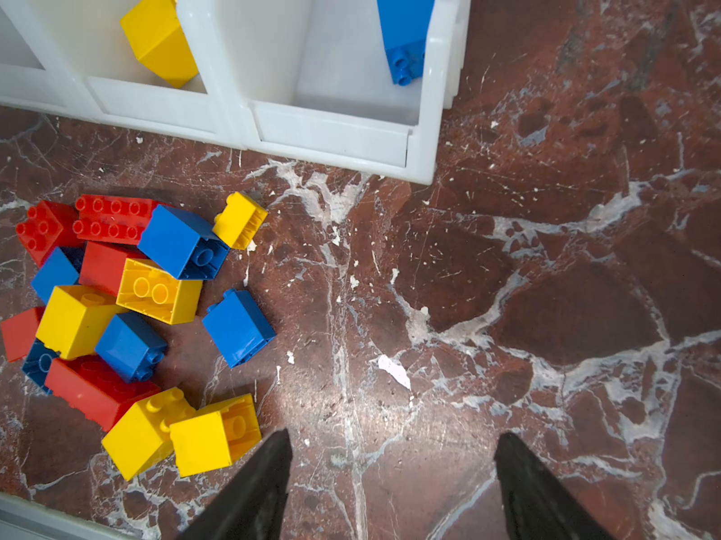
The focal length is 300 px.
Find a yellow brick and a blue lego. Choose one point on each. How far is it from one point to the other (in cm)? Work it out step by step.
Yellow brick: at (215, 437), depth ≈ 19.0 cm
Blue lego: at (239, 329), depth ≈ 20.6 cm
Offset across the image ≈ 6.1 cm
Depth offset = 20.6 − 19.0 = 1.6 cm
Straight-line distance = √(offset across the image² + depth offset²) = √(6.1² + 1.6²) = 6.3 cm
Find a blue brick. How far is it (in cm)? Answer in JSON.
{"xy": [131, 347], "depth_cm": 22.3}
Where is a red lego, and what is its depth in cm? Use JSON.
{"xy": [83, 381], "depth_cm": 21.2}
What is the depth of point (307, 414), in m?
0.211
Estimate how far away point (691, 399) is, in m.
0.170
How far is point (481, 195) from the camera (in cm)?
19.3
